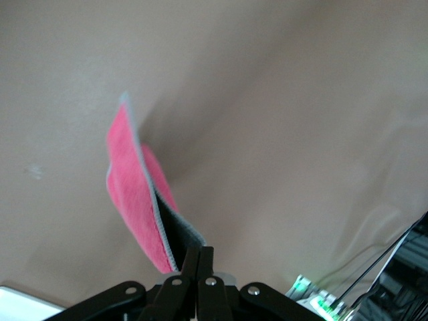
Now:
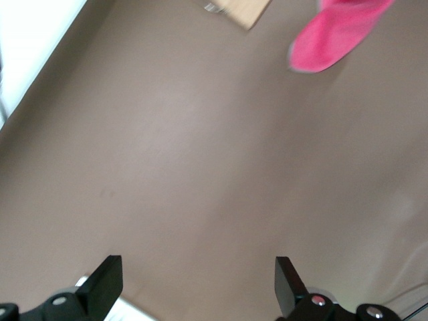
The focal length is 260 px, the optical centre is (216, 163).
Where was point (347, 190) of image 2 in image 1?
[316, 161]
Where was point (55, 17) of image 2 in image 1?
out of view
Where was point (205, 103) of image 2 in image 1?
[172, 55]
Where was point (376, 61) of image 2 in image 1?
[348, 28]
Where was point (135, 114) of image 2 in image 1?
[76, 59]
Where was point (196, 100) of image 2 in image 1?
[161, 49]
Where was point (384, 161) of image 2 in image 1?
[349, 132]
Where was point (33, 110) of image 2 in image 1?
out of view
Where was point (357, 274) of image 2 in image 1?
[320, 244]
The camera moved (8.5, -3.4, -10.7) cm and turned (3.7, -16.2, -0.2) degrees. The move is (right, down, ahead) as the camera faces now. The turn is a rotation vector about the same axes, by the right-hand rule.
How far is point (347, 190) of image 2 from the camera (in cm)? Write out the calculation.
Same point in image 1: (316, 161)
Lens distortion: small
Without the rotation = (316, 161) rotated by (-3.7, 16.2, 0.2) degrees = (414, 180)
Shift in x = 414 - 347 = 67 px
Pixels from centre = 414 - 216 = 198 px
Depth = (focal length * move right - pixels from centre * move ahead) / shift = (260 * 8.5 - 198 * (-10.7)) / 67 = (2210 - (-2118.6)) / 67 = 4328.6 / 67 = 64.6 cm
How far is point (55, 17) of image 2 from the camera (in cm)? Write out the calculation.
Same point in image 1: out of view, so can't triangulate
Estimated depth ~ 57.8 cm
